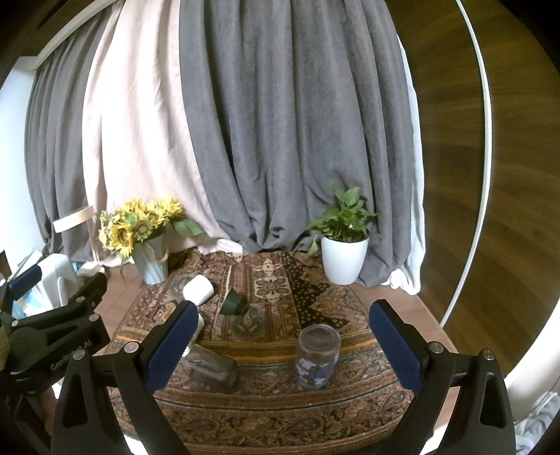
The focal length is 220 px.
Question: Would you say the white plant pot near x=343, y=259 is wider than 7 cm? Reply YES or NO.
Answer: YES

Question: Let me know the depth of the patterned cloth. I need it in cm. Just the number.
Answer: 27.0

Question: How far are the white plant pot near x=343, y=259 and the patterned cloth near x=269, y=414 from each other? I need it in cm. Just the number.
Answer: 42.9

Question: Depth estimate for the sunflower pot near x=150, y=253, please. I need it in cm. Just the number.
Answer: 56.4

